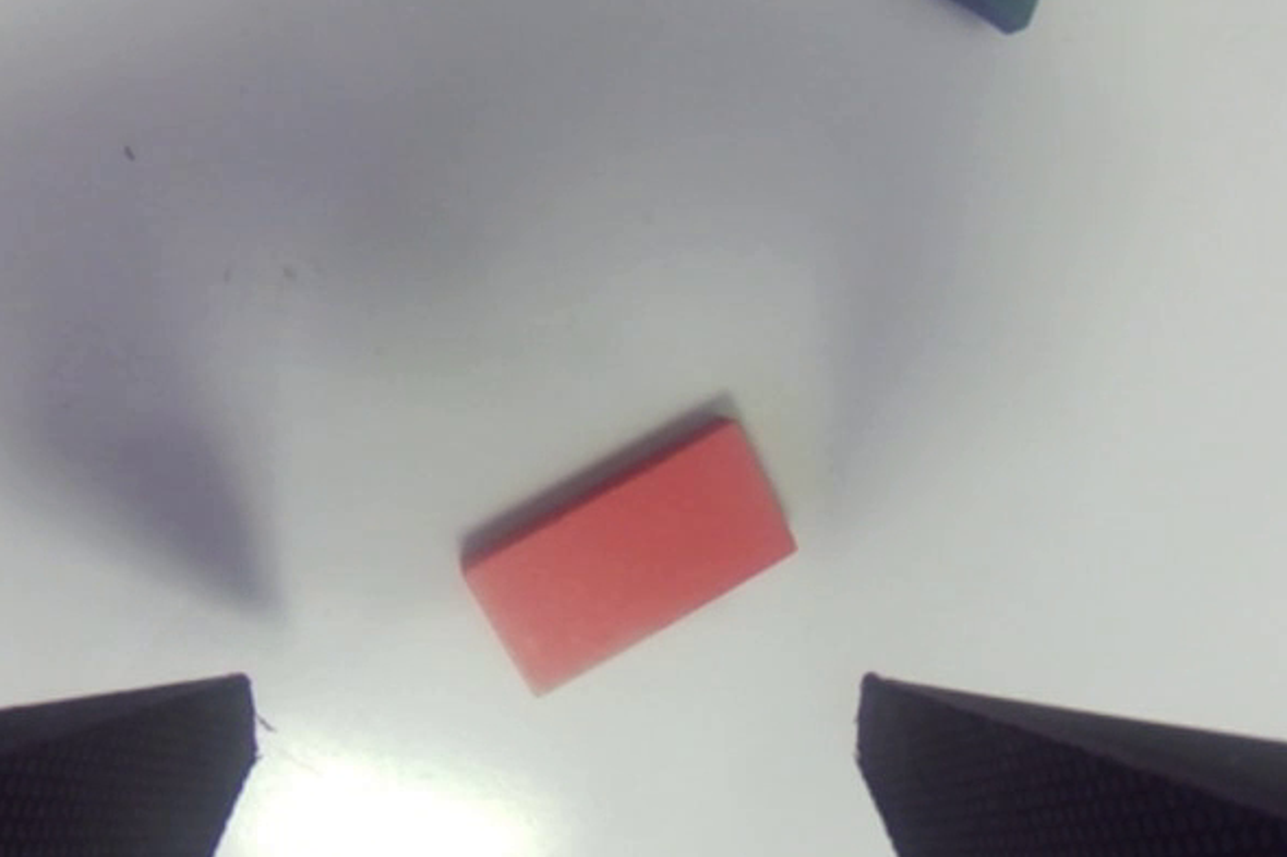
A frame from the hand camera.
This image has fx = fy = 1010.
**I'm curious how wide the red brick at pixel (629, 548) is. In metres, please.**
Somewhere near 0.022 m.

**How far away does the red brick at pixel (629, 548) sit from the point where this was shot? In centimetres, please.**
Maybe 13.3 cm.

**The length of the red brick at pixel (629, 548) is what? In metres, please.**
I make the red brick at pixel (629, 548) about 0.042 m.

